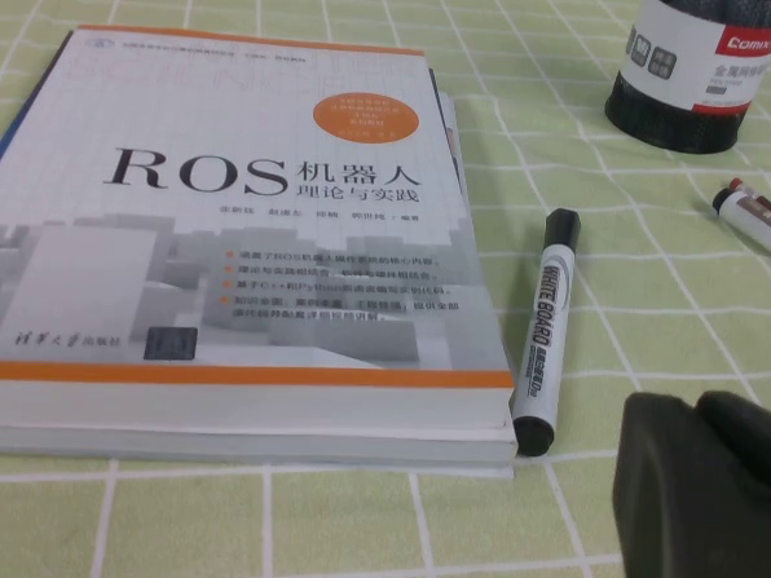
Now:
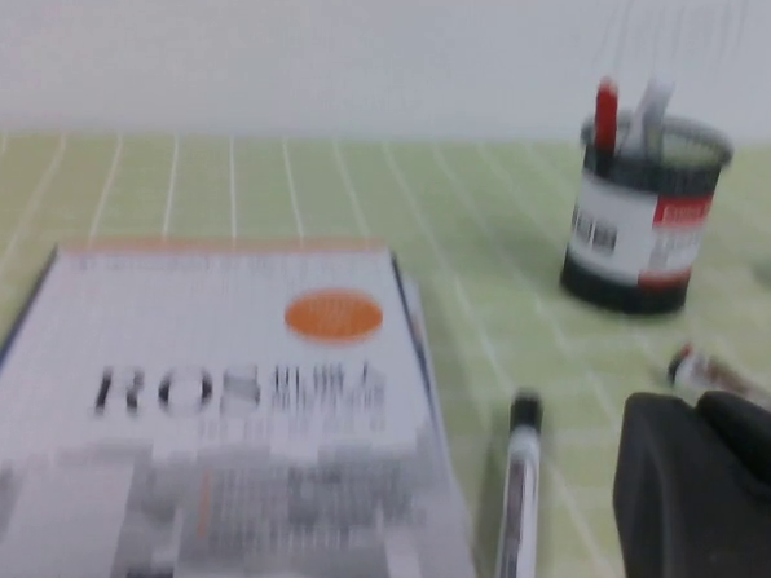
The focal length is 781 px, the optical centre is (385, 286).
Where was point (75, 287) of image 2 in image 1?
[92, 66]
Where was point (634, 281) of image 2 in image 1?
[688, 110]
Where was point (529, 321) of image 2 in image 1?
[570, 146]
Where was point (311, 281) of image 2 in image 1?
[342, 81]
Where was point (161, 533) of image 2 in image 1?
[183, 300]
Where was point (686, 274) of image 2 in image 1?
[743, 108]
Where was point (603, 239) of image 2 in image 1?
[659, 66]
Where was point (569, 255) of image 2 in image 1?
[620, 81]
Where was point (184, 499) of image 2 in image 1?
[207, 272]
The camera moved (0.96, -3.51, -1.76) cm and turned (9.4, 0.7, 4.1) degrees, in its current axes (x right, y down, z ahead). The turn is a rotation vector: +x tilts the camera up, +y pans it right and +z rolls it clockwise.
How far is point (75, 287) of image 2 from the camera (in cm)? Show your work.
Match in image 1: (92, 66)
Lens distortion: small
Without the rotation = (92, 66) rotated by (-9.4, -0.7, -4.1) degrees = (80, 220)
Parallax in y = 220 − 287 = -67 px
Pixels from centre = 220 − 286 = -66 px
Depth = (focal length × move down − pixels from centre × move ahead) ÷ parallax = (781 × (-3.51) − (-66) × (-1.76)) ÷ (-67) = (-2741.31 − 116.16) ÷ (-67) = -2857.47 ÷ (-67) = 42.6 cm
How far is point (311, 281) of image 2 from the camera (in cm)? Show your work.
Match in image 1: (342, 81)
Lens distortion: small
Without the rotation = (342, 81) rotated by (-9.4, -0.7, -4.1) degrees = (324, 217)
Parallax in y = 217 − 281 = -64 px
Pixels from centre = 217 − 286 = -69 px
Depth = (focal length × move down − pixels from centre × move ahead) ÷ parallax = (781 × (-3.51) − (-69) × (-1.76)) ÷ (-64) = (-2741.31 − 121.44) ÷ (-64) = -2862.75 ÷ (-64) = 44.7 cm
